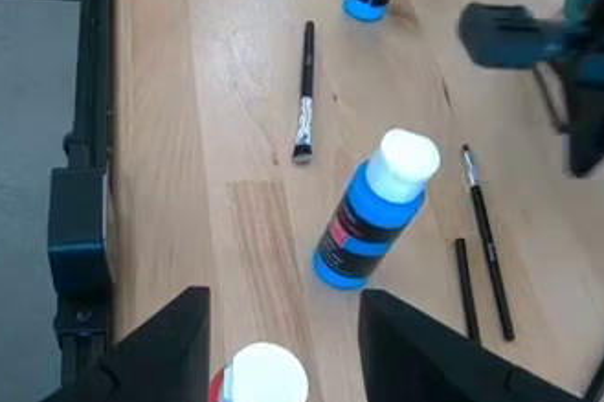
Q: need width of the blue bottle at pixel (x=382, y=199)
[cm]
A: Roughly 3.0 centimeters.
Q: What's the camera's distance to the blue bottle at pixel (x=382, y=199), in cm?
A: Roughly 26.7 centimeters.
